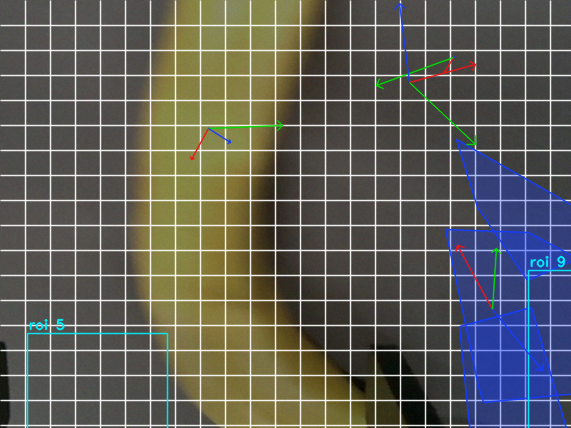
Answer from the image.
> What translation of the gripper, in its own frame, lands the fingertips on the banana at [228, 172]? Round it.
Right by 0.01 m, up by 0.05 m, forward by 0.01 m
